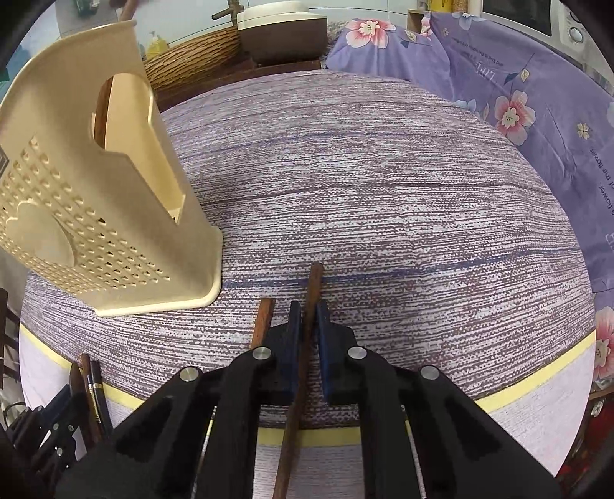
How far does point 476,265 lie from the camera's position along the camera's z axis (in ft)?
0.422

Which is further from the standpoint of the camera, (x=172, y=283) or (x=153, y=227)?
(x=172, y=283)

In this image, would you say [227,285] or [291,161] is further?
[291,161]

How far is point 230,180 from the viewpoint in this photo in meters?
0.201

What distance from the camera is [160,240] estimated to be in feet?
0.293

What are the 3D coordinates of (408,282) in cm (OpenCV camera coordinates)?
(6.1, 2.1, 13.2)

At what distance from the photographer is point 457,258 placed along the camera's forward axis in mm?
135

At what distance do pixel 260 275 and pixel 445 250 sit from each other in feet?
0.404

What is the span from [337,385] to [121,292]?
139mm

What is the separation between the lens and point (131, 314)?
137 millimetres

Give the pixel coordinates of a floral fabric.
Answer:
[517,107]

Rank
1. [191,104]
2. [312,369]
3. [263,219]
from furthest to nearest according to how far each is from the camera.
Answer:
[191,104] > [263,219] > [312,369]

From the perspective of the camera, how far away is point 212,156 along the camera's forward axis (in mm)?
230

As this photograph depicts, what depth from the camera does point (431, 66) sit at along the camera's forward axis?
465 mm

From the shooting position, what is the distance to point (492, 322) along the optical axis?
0.350 ft

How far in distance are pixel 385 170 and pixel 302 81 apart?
0.931 feet

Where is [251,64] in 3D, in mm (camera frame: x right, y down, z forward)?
(-157, -518, 506)

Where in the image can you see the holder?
[96,214]

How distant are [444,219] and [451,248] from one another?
0.027 m
